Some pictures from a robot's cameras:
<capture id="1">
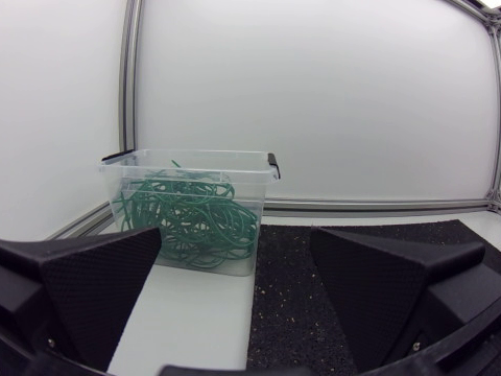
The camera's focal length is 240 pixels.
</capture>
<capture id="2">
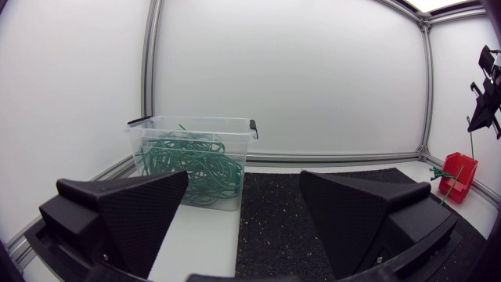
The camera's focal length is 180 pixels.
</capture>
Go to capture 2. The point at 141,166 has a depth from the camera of 336 millimetres.
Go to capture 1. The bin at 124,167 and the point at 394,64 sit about 714 millimetres from each other.
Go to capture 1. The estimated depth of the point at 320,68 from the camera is 545 millimetres.
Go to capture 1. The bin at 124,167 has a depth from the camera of 309 millimetres.
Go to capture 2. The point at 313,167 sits 593 millimetres from the camera.
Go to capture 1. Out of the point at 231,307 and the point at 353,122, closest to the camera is the point at 231,307.
